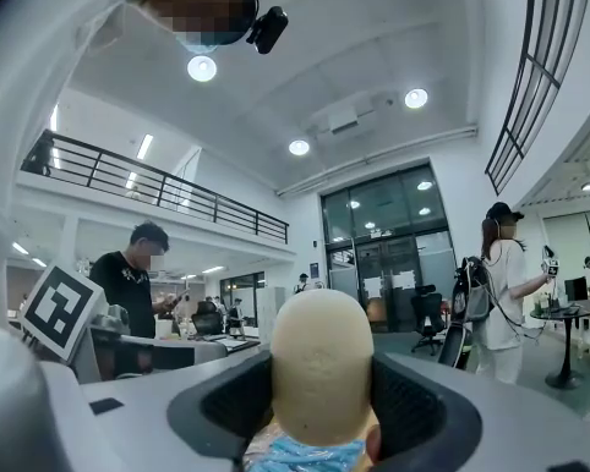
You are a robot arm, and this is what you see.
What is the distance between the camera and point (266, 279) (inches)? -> 233.7 inches
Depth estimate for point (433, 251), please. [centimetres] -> 355.4 centimetres
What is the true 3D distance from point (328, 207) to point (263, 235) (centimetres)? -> 212.4 centimetres
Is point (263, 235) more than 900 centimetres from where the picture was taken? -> no
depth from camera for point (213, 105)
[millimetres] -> 3755 millimetres
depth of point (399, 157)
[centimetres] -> 432.9 centimetres
